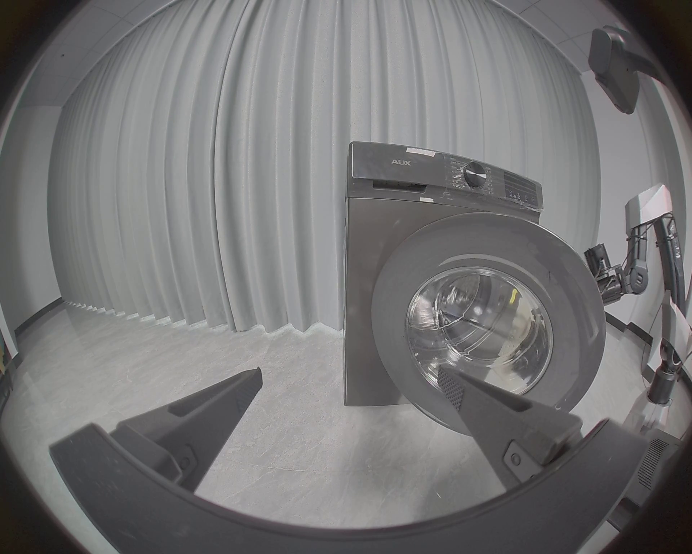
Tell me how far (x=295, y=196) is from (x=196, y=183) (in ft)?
1.856

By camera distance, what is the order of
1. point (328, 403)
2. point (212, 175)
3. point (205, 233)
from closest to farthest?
point (328, 403)
point (212, 175)
point (205, 233)

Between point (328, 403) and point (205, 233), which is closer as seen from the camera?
point (328, 403)

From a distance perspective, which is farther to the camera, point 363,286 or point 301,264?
point 301,264

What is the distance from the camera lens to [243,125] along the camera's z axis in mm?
713

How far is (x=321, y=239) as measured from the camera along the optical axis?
0.960 meters

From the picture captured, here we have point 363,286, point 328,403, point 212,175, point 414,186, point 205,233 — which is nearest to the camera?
point 414,186

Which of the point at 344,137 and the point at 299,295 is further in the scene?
the point at 299,295

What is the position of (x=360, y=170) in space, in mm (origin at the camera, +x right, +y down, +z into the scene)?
(32, -225, 362)

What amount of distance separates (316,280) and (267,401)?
65.5 centimetres

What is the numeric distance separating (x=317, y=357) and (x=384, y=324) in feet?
1.960

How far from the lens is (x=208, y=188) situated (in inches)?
30.06

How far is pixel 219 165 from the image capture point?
0.738m

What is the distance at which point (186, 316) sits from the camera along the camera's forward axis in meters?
1.019

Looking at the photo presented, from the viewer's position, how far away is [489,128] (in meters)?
0.787

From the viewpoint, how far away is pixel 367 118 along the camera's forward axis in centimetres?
74.0

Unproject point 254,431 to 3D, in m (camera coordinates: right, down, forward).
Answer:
(-0.326, 0.555, 0.513)

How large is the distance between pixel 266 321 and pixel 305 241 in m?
0.533

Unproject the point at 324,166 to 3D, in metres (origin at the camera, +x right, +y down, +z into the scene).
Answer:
(-0.103, -0.538, 0.829)

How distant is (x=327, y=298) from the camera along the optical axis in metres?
1.069

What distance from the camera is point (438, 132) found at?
0.777 metres

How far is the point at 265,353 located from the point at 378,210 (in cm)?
90.8

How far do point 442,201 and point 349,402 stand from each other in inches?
28.19
